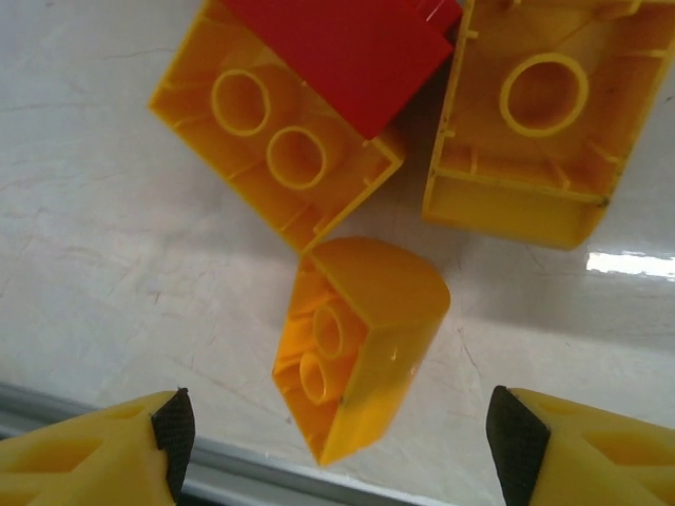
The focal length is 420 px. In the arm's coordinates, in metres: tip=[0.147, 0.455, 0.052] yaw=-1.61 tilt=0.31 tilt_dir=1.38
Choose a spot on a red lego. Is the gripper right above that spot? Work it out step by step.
Red lego: at (366, 53)
Going straight down, the gripper lands at: (339, 409)
Offset right in the picture ≈ 0.005 m
Offset up in the picture ≈ 0.072 m
Picture right, in the arm's axes = (cos(yaw), sin(yaw)) = (cos(-1.61), sin(-1.61)) = (-0.039, -0.999)
Picture up, in the arm's axes = (-sin(yaw), cos(yaw)) = (0.999, -0.039)
Move = offset right · picture right + offset up · picture up = 0.005 · (-0.039, -0.999) + 0.072 · (0.999, -0.039) = (0.072, -0.008) m
Goal = tip + move = (0.147, 0.455) + (0.072, -0.008) = (0.219, 0.447) m
Length of the move = √(0.072² + (-0.008)²) = 0.072 m
Lined up (within 0.02 m)? 0.072 ≥ 0.02, so no
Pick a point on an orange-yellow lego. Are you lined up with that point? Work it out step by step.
Orange-yellow lego: at (369, 303)
Going straight down, the gripper lands at: (339, 409)
Offset right in the picture ≈ 0.006 m
Offset up in the picture ≈ 0.026 m
Picture right, in the arm's axes = (cos(yaw), sin(yaw)) = (cos(-1.61), sin(-1.61)) = (-0.039, -0.999)
Picture up, in the arm's axes = (-sin(yaw), cos(yaw)) = (0.999, -0.039)
Move = offset right · picture right + offset up · picture up = 0.006 · (-0.039, -0.999) + 0.026 · (0.999, -0.039) = (0.026, -0.007) m
Goal = tip + move = (0.147, 0.455) + (0.026, -0.007) = (0.173, 0.448) m
Length of the move = √(0.026² + (-0.007)²) = 0.027 m
Lined up (within 0.02 m)? 0.027 ≥ 0.02, so no
